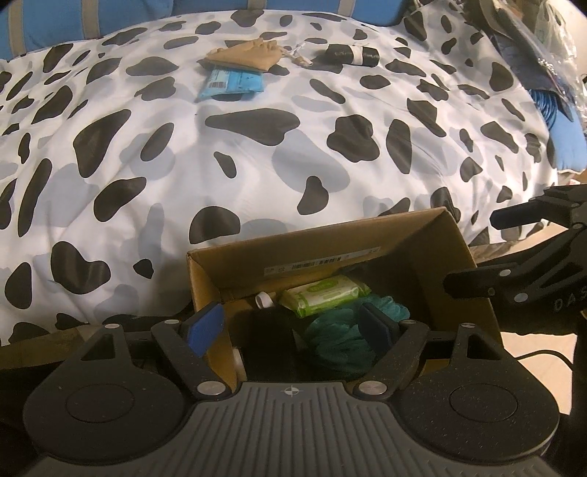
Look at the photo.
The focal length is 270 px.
Between the spot at pixel 147,130 and the spot at pixel 403,106, the one that lies farther from the camera is the spot at pixel 403,106.
The distance between the camera and the spot at pixel 309,94 comes out to thirty-three centimetres.
Of the spot at pixel 432,211 and the spot at pixel 371,269, the shallower in depth is the spot at pixel 432,211.
The z-distance from the camera to the spot at pixel 323,149 is twenty-eight centimetres.
The range from the camera to the spot at pixel 298,216 is twenty-seven centimetres.
The distance from the spot at pixel 403,106 to the spot at pixel 432,211 is nineteen centimetres.
